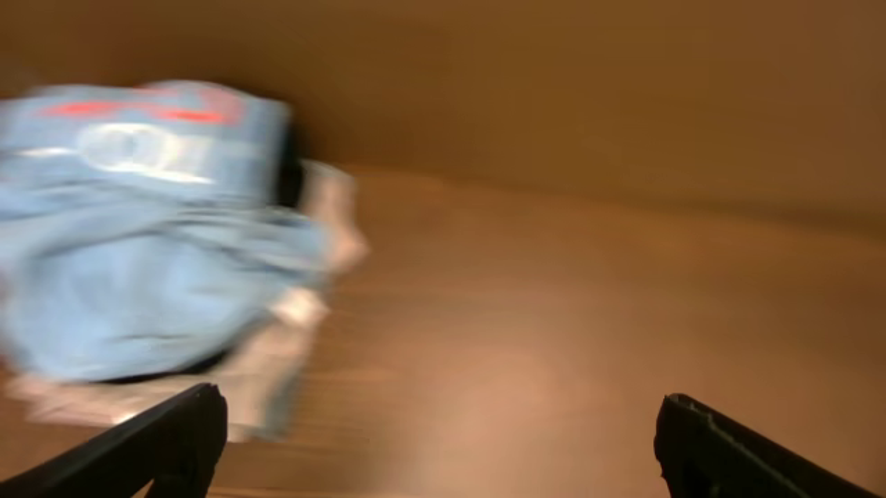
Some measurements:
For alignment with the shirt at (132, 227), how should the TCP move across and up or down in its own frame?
Left 0.261 metres, down 0.074 metres
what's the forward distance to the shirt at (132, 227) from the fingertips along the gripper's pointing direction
0.272 metres
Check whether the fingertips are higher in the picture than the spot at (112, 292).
No
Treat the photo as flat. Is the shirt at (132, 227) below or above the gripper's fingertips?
Above
